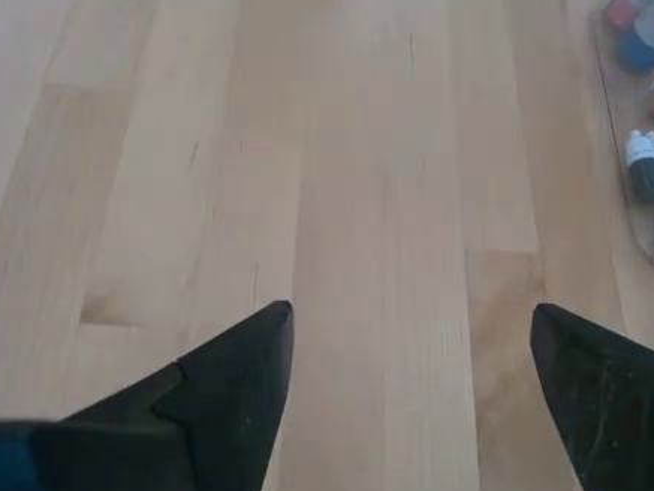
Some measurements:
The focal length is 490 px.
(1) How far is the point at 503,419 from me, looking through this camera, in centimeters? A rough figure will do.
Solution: approximately 22 centimeters
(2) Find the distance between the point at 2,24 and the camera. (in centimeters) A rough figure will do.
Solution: approximately 28 centimeters
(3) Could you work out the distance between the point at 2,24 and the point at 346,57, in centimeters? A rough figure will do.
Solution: approximately 19 centimeters
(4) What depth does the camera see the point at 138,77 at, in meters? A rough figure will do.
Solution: approximately 0.28 meters
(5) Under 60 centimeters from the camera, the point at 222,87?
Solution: yep
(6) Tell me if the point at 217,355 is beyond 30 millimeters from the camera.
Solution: yep
